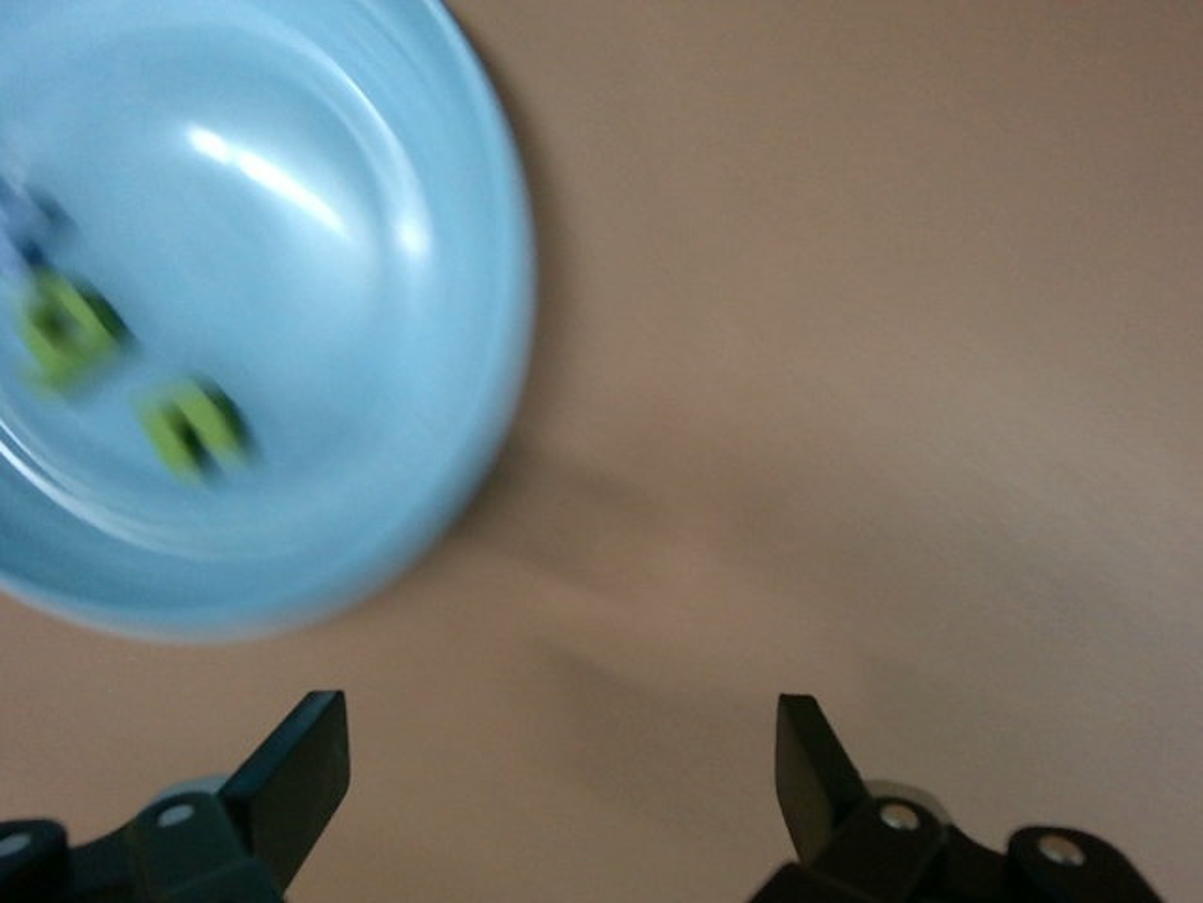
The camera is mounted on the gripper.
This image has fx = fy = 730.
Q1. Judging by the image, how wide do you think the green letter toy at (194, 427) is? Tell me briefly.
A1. Edge to edge, the green letter toy at (194, 427) spans 2.5cm.

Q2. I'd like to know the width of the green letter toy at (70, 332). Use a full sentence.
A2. The estimated width of the green letter toy at (70, 332) is 2.5cm.

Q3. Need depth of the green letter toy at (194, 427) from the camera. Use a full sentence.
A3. Seen from the camera, the green letter toy at (194, 427) lies at a depth of 20.9cm.

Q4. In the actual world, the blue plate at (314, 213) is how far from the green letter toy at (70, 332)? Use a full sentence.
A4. In the real scene, the blue plate at (314, 213) and the green letter toy at (70, 332) are separated by 7.8cm, point to point.

